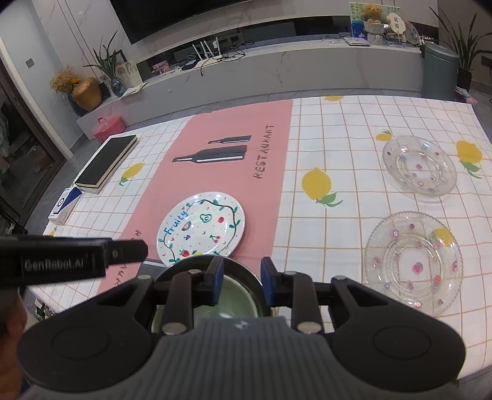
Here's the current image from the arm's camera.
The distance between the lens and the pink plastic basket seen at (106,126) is 174.3 cm.
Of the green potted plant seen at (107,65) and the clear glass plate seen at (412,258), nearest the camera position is the clear glass plate.
